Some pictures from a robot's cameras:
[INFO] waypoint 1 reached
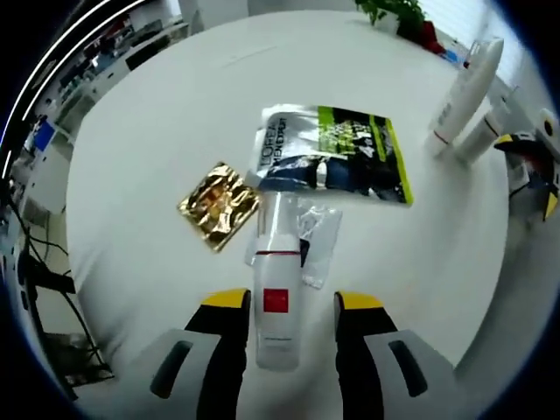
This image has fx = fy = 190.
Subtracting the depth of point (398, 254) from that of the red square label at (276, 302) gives -3.6 centimetres.
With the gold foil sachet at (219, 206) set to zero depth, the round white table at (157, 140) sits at 4.3 centimetres.
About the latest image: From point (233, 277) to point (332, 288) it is 7.9 centimetres.
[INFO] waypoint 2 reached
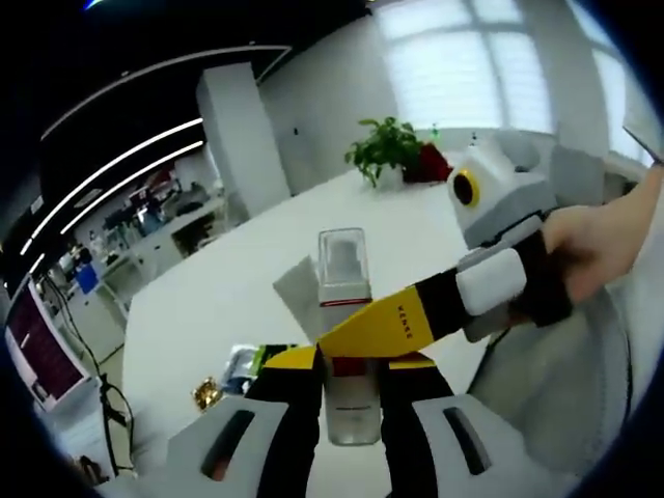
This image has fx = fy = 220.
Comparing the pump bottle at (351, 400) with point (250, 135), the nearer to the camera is the pump bottle at (351, 400).
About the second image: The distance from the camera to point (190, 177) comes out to 431.3 centimetres.
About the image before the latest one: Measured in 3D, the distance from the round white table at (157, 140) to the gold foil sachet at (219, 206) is 15.5 centimetres.
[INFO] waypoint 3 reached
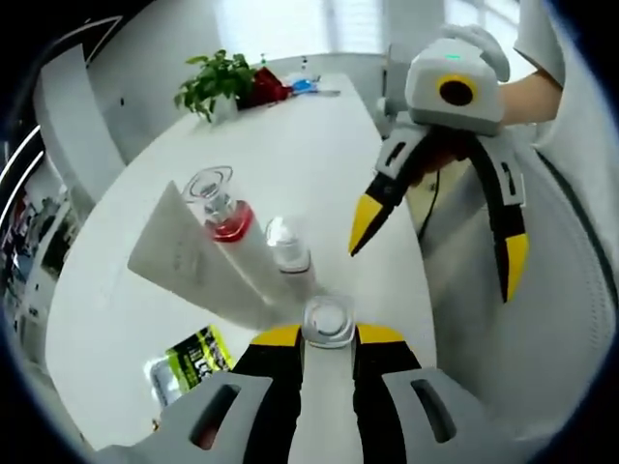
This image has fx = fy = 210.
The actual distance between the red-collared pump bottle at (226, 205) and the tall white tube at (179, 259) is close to 6.1 centimetres.
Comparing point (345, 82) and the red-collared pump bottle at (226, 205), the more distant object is point (345, 82).
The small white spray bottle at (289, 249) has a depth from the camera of 15.5 centimetres.
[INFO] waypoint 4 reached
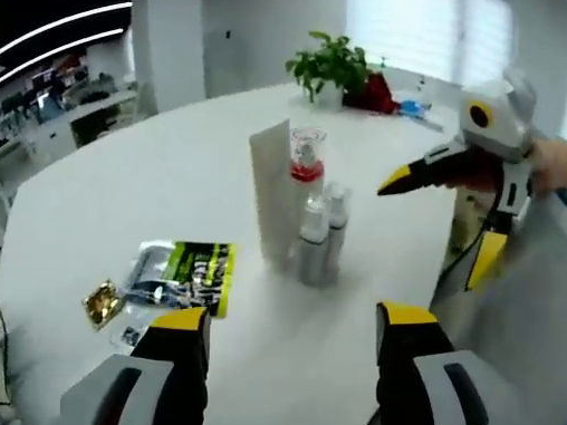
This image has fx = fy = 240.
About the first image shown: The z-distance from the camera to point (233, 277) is 13.7 centimetres.
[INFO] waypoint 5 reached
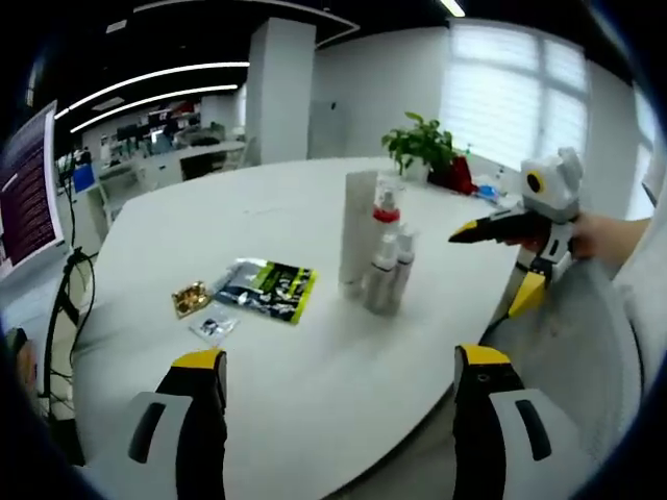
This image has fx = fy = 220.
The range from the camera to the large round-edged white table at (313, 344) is 26.4 centimetres.
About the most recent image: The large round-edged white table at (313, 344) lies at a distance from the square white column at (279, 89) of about 307.3 centimetres.
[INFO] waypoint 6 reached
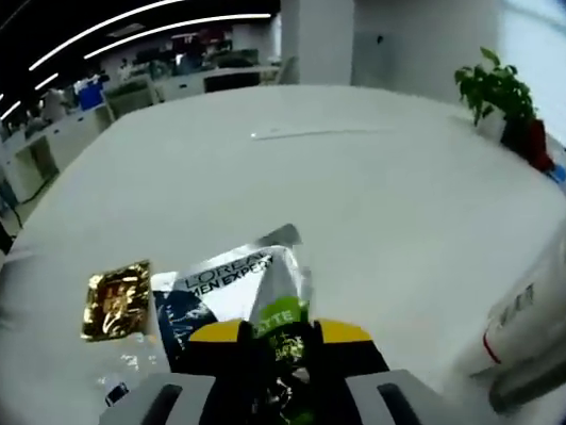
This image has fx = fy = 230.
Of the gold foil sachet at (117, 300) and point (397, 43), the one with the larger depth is point (397, 43).
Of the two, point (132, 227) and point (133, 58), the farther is point (133, 58).
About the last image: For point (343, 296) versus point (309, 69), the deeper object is point (309, 69).
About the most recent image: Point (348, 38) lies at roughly 211.6 centimetres from the camera.
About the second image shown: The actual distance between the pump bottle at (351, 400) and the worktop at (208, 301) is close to 62.5 centimetres.
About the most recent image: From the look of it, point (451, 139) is 42.9 centimetres from the camera.
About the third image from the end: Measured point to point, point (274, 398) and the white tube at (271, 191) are 21.1 centimetres apart.
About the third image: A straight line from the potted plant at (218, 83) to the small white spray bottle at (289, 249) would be 81.4 centimetres long.
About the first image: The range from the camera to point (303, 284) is 13.3 centimetres.
